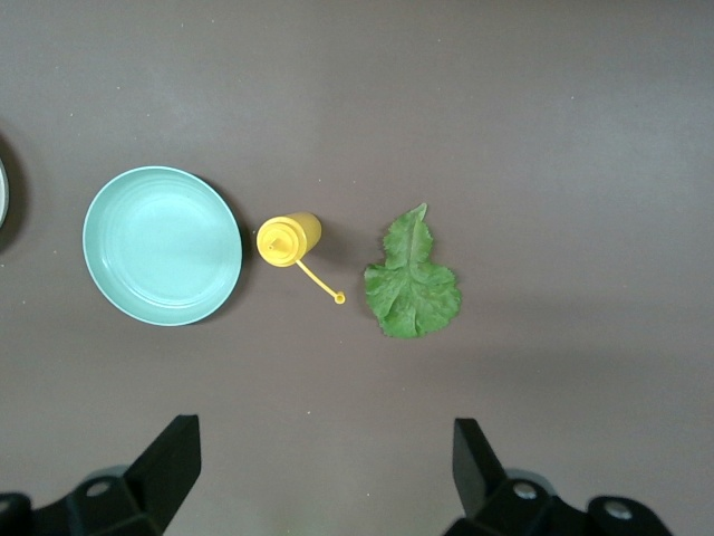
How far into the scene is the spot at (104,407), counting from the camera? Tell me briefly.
Maybe 601 millimetres.

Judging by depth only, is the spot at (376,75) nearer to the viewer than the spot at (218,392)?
yes

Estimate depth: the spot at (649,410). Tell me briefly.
Close to 576 millimetres.

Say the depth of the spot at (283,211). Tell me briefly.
Looks like 542 millimetres.

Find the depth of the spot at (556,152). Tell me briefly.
The depth is 518 millimetres.

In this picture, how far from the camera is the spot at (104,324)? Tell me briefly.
578 millimetres or so.

